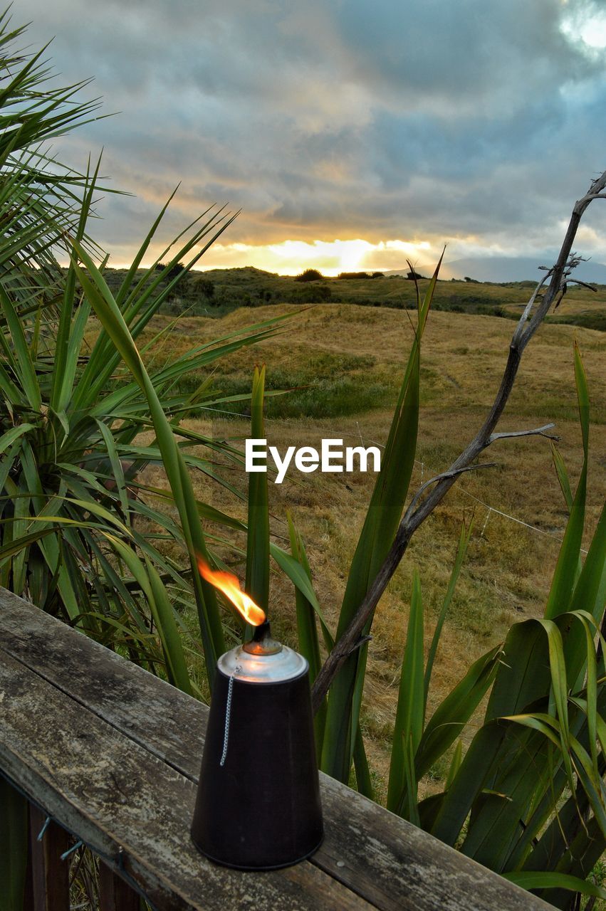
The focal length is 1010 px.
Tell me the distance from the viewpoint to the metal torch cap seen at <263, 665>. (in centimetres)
Looks like 76.9 centimetres.
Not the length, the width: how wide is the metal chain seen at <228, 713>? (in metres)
Something like 0.004 metres.
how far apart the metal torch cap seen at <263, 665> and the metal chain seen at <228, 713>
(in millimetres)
It comes to 44 millimetres.
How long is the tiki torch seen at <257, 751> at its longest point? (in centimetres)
22.2 centimetres or so.
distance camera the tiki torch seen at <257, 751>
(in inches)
Depth: 30.2 inches.
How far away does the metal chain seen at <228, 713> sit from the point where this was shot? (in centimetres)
About 76.5 centimetres.
